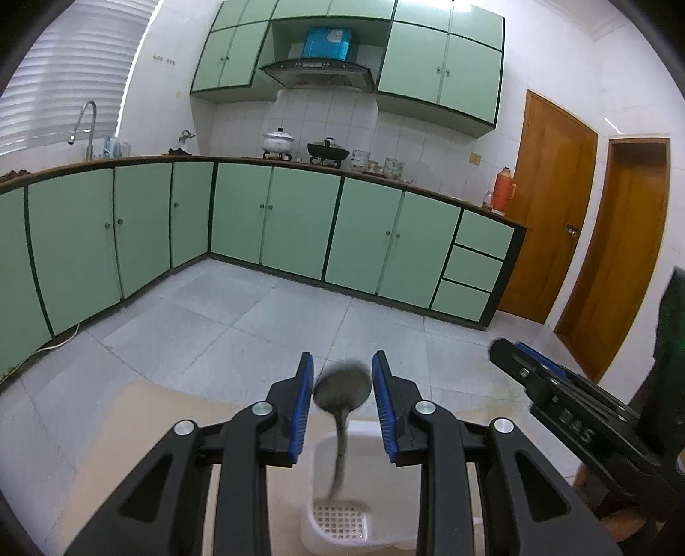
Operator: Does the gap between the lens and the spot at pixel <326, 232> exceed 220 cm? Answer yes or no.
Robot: no
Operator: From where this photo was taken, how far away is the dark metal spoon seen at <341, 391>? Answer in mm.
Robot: Roughly 119 mm.
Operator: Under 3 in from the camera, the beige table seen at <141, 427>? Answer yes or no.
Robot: no
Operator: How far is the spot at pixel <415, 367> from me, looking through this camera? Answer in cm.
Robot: Depth: 119.1 cm.
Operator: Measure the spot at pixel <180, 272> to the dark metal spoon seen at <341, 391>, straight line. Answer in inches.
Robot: Roughly 71.3 in.
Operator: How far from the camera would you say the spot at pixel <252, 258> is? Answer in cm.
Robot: 178.5 cm, roughly.
